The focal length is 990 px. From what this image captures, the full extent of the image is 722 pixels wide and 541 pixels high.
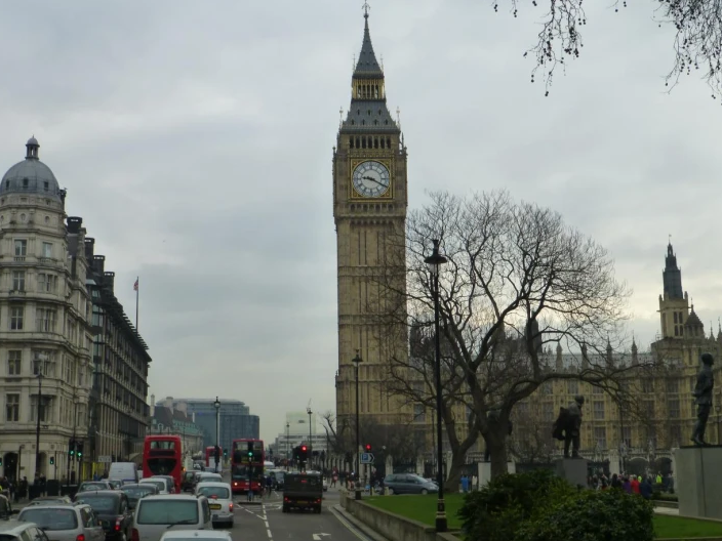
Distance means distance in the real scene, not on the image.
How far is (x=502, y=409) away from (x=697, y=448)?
55.2 ft

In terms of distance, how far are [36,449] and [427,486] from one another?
26.3 meters

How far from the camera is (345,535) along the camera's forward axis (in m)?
34.3

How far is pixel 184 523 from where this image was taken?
69.2ft

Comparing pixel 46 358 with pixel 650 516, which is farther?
pixel 46 358

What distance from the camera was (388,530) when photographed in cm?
3177

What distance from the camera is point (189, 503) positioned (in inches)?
852

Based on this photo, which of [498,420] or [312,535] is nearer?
[312,535]

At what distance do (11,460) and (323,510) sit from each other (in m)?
30.1

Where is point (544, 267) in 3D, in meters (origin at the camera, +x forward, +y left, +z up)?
(42.74, -7.94, 0.11)

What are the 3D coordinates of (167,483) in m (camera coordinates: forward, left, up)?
(45.36, 8.87, -9.77)

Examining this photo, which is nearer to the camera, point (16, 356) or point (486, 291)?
point (486, 291)

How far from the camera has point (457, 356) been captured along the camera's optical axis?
43.0 metres

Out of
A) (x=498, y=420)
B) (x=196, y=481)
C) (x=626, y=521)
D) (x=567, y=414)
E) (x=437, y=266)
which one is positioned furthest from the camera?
(x=196, y=481)

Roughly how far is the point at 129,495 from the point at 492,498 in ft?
61.3

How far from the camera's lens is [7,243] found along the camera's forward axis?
2906 inches

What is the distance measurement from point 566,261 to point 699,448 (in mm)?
17445

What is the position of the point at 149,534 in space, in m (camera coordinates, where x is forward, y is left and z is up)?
(20.78, 4.45, -5.55)

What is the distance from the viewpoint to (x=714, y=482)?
25699 millimetres

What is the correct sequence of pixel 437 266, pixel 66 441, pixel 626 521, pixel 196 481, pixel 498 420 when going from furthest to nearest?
1. pixel 66 441
2. pixel 196 481
3. pixel 498 420
4. pixel 437 266
5. pixel 626 521

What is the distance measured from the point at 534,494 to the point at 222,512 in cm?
1838

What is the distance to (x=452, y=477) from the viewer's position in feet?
166

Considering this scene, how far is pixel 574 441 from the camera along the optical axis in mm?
32428
